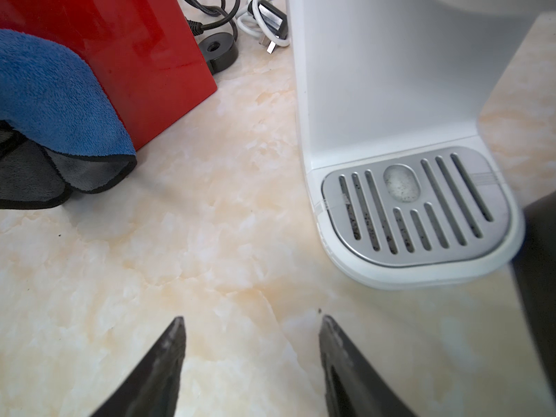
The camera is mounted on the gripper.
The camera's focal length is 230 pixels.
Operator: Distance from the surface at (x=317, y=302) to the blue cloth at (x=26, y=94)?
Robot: About 25.0cm.
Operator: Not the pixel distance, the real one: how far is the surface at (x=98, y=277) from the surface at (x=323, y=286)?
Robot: About 20.6cm.
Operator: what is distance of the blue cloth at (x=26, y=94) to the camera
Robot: About 14.5cm.
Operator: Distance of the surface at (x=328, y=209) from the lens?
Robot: About 16.9cm.
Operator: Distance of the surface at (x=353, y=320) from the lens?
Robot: About 16.1cm.
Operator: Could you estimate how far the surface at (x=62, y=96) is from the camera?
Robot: About 16.0cm.
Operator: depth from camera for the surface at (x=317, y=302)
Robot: About 16.9cm.
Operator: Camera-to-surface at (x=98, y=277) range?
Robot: About 20.7cm.
